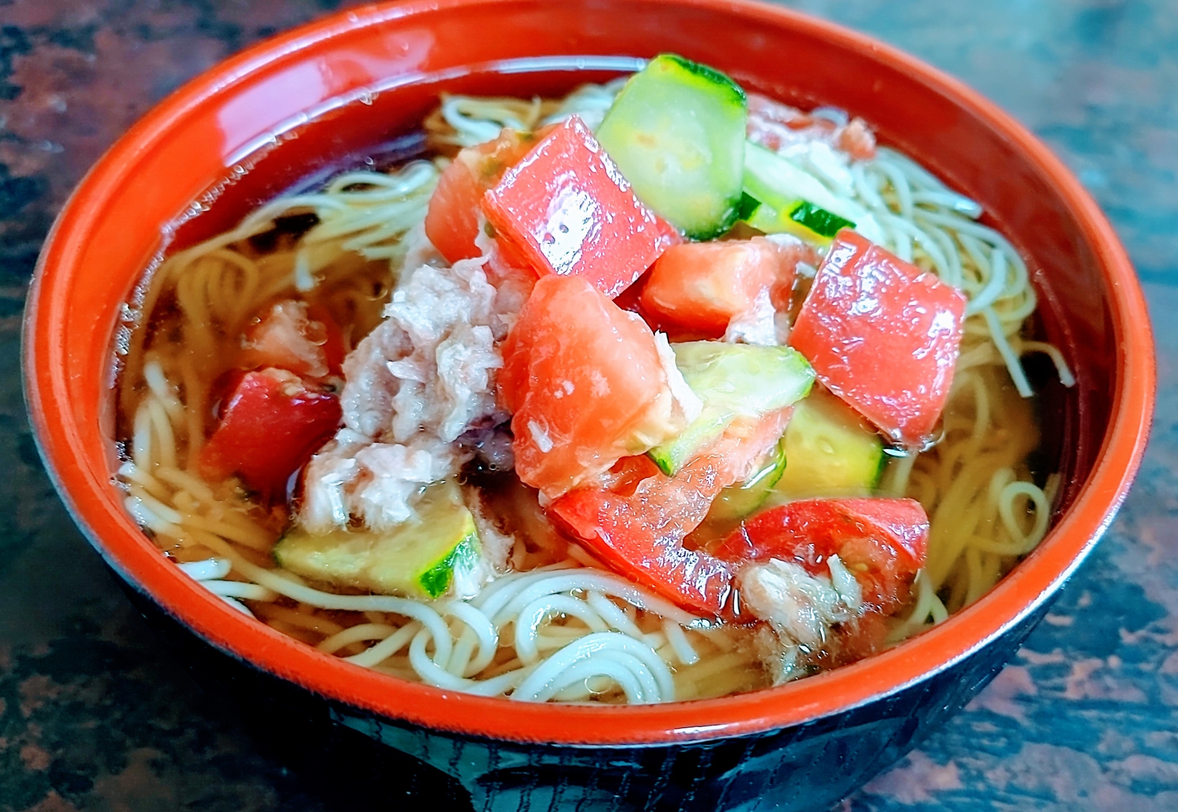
Input: Would a ruler show the shredded tuna near (414, 394) as wider than 5 cm? (yes/no)
Output: No
